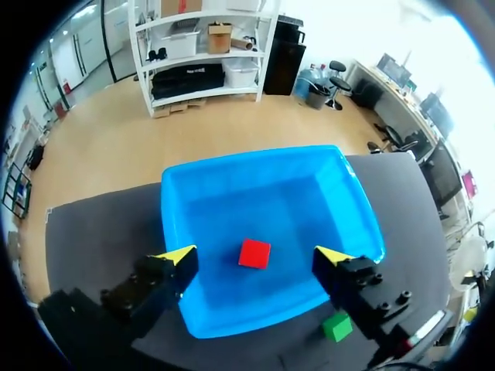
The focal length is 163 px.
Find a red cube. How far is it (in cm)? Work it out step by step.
Pixel: (255, 253)
Edge pixels: (240, 251), (269, 257)
Size in pixels = √((269 − 240)² + (257 − 251)²) = 30 px
Physical size ≈ 3.1 cm
Depth = focal length × physical size ÷ size in pixels = 163 × 3.1 ÷ 30 = 16.8 cm
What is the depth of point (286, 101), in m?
1.618
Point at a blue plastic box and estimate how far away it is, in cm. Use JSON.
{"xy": [225, 198], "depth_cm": 21.4}
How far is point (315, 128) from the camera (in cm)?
144.8
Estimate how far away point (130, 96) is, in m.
1.398
